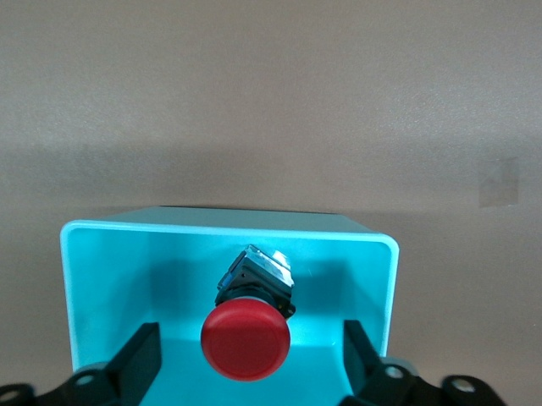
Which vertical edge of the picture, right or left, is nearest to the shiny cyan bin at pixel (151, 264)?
left
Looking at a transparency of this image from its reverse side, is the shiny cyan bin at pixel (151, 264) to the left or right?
right
